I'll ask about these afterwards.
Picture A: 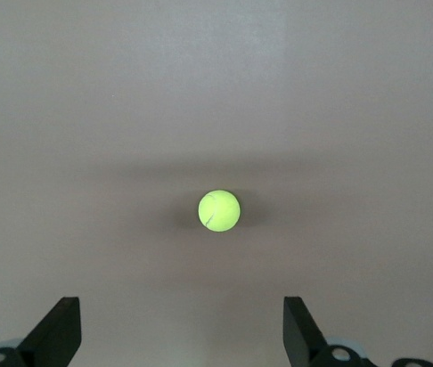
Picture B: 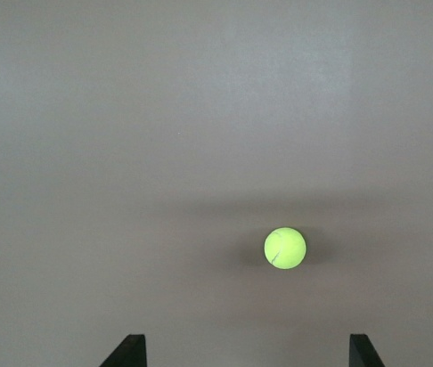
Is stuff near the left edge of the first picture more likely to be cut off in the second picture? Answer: No
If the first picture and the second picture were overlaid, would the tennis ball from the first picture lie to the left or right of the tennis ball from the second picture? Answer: Left
